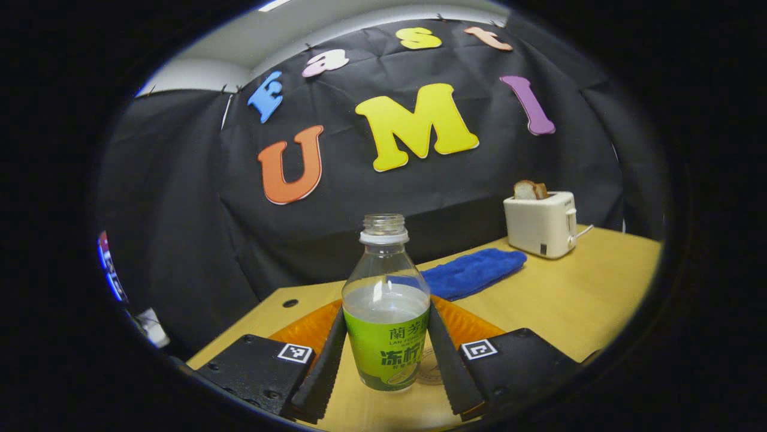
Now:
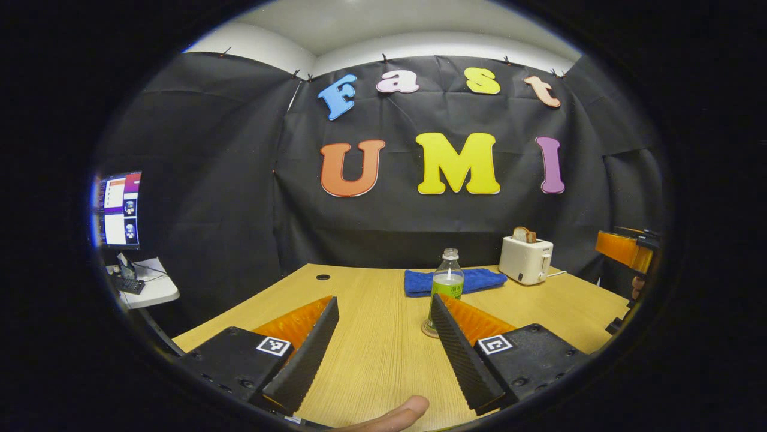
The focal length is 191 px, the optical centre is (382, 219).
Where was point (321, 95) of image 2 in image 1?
[250, 101]
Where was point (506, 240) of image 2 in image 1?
[507, 203]
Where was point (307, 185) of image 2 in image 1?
[252, 200]
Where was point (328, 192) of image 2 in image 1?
[273, 202]
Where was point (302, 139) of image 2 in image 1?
[240, 152]
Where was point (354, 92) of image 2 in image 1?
[281, 86]
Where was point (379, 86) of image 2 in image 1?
[305, 72]
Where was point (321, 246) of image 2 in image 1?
[287, 265]
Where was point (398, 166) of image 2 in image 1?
[344, 147]
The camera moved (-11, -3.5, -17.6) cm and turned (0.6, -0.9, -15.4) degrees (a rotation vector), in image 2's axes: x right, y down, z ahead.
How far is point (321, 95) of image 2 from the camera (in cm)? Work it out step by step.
In image 1: (250, 101)
Lens distortion: too large to triangulate
Depth by eye ~ 81.4 cm
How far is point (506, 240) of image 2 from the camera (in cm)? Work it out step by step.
In image 1: (507, 203)
Lens distortion: too large to triangulate
Depth by eye ~ 62.2 cm
